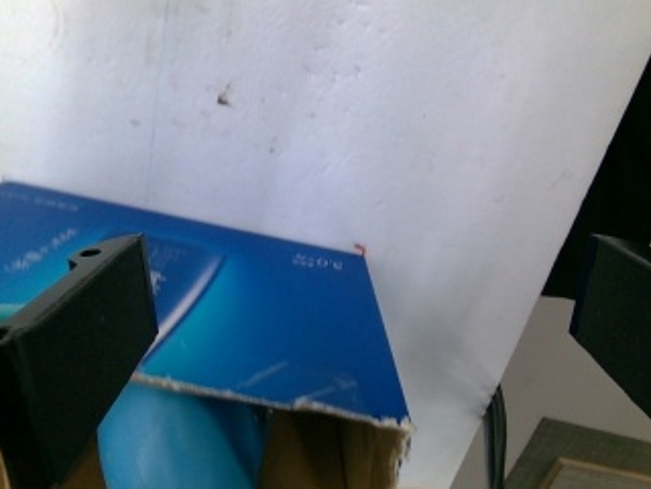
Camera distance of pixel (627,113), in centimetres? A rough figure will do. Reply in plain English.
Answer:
From where the picture was taken, pixel (627,113) is about 35 centimetres away.
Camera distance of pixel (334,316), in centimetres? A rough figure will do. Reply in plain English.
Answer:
From where the picture was taken, pixel (334,316) is about 23 centimetres away.
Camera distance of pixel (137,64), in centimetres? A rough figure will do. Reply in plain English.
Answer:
From where the picture was taken, pixel (137,64) is about 27 centimetres away.
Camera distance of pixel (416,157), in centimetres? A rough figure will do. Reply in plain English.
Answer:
From where the picture was taken, pixel (416,157) is about 30 centimetres away.
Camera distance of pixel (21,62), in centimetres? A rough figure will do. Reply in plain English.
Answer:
From where the picture was taken, pixel (21,62) is about 26 centimetres away.
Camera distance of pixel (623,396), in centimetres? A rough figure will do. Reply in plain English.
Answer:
From where the picture was taken, pixel (623,396) is about 121 centimetres away.
